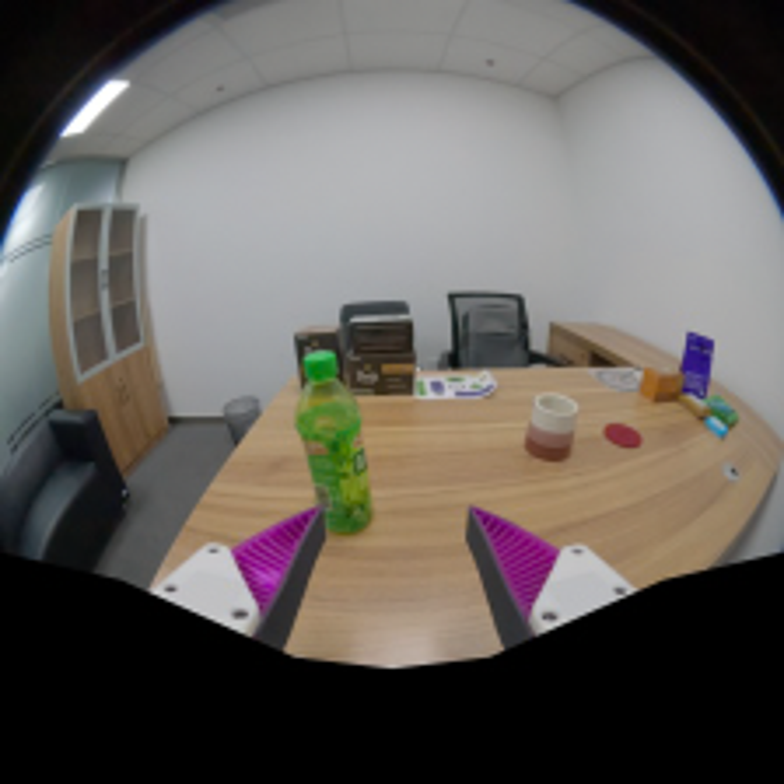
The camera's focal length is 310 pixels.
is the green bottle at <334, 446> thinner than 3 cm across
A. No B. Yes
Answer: A
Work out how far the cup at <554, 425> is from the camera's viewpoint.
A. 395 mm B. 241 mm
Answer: A
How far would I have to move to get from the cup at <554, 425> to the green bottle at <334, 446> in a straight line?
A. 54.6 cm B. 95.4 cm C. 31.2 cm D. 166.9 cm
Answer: C
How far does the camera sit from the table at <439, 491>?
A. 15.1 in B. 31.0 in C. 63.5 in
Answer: A
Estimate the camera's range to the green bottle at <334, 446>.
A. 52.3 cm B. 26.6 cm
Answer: B
